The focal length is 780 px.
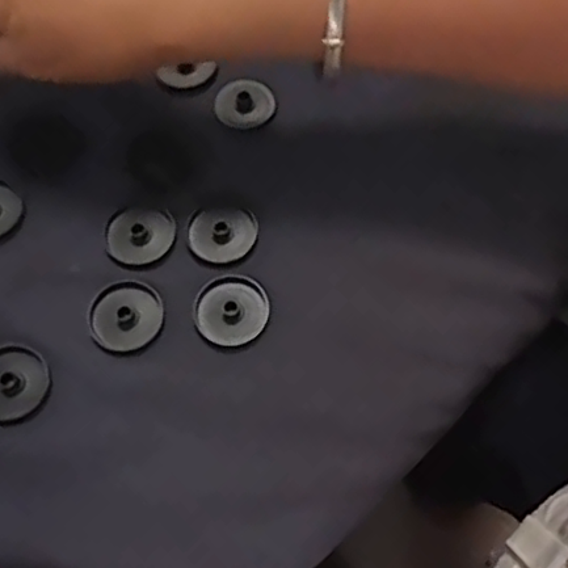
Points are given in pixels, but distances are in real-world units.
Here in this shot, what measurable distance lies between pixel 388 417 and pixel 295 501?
0.181 feet

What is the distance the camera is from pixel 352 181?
14.82 inches

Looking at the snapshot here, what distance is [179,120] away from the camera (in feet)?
1.302

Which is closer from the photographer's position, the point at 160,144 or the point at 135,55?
the point at 135,55

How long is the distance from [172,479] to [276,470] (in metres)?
0.044

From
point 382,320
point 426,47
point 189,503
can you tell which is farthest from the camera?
point 382,320

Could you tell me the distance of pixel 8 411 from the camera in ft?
1.117

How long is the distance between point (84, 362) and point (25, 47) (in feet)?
0.448

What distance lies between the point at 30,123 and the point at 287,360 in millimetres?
179

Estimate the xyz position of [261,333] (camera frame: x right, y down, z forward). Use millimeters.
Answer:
(-10, 23, 354)

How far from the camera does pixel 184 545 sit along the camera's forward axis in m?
0.318

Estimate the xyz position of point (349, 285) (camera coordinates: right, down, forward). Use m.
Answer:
(0.031, 0.001, 0.365)

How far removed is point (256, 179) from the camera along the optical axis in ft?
1.254

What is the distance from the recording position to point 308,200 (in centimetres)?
37.6

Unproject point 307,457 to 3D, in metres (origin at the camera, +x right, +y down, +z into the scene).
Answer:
(0.010, 0.074, 0.335)

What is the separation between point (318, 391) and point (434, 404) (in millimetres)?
53

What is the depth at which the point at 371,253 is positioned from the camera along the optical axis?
370 mm

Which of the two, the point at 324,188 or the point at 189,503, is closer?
the point at 189,503

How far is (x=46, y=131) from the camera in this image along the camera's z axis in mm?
394

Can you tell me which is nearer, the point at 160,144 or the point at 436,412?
the point at 436,412

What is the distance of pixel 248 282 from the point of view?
0.362 metres

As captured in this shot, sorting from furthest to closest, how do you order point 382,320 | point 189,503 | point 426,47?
1. point 382,320
2. point 189,503
3. point 426,47

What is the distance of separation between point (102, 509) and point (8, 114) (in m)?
0.205
